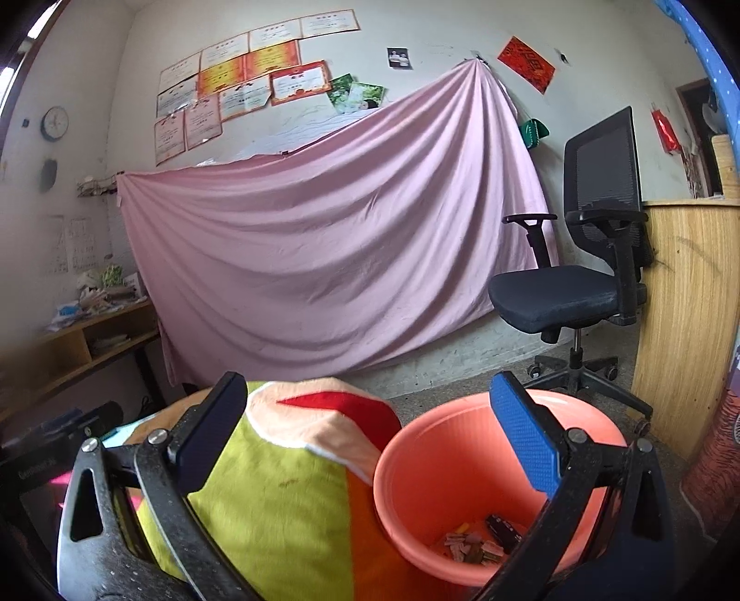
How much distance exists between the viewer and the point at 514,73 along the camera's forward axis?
1039 millimetres

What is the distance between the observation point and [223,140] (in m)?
1.063

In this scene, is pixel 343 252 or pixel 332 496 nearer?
pixel 332 496

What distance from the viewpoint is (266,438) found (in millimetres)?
306

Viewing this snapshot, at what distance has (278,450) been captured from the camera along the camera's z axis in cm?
27.2

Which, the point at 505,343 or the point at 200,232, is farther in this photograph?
the point at 505,343

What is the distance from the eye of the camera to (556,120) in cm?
108.3

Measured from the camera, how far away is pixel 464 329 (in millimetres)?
1232

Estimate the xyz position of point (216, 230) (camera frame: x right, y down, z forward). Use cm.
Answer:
(-62.2, -26.5, 105.7)

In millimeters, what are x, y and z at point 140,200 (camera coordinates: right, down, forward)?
(-1064, -445, 981)

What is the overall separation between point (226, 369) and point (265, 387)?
82.3 centimetres

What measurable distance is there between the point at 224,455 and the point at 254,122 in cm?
130.5

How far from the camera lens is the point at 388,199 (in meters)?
1.094

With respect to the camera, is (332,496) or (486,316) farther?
(486,316)

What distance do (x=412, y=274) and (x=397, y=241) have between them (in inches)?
5.80

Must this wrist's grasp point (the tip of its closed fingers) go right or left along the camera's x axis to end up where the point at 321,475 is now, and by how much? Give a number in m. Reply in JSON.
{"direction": "left", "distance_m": 0.042}

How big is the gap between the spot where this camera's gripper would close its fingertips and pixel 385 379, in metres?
1.190

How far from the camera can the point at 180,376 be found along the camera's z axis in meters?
1.087

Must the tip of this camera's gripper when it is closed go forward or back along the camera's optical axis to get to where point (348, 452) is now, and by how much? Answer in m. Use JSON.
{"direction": "forward", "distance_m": 0.151}

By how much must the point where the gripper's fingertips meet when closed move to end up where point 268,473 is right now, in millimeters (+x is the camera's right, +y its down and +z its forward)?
(-97, 143, 103)

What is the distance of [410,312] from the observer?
1131mm

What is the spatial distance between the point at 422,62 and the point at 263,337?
1.495m

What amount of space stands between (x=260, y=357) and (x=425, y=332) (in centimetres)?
70.0

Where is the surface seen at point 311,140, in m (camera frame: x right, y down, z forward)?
(-0.225, -0.651, 1.064)

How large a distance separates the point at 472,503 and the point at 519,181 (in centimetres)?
125.1
